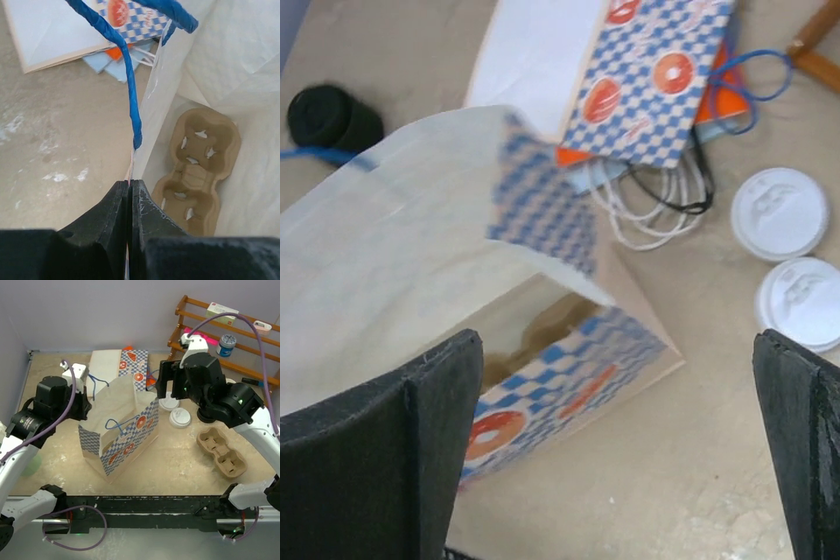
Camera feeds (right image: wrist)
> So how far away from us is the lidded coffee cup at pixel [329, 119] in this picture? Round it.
roughly 56 cm
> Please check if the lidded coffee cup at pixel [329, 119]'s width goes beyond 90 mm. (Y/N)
N
